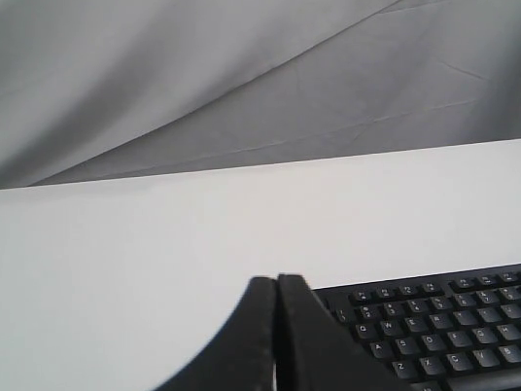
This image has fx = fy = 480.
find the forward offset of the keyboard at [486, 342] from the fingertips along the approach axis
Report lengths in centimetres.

~17.8 centimetres

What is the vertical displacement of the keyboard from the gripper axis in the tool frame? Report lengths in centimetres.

13.6 centimetres down

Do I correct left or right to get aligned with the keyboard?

Right

